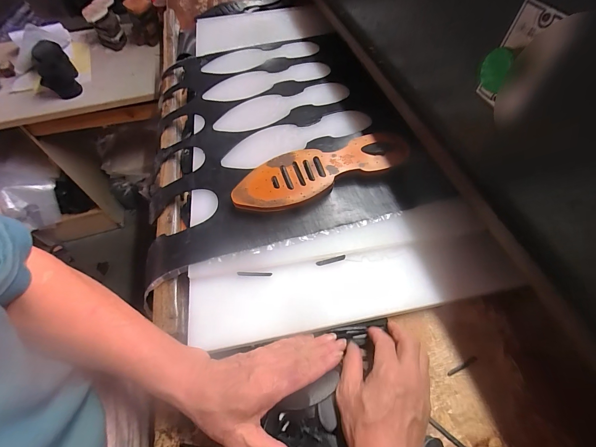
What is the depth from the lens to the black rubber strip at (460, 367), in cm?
34.2
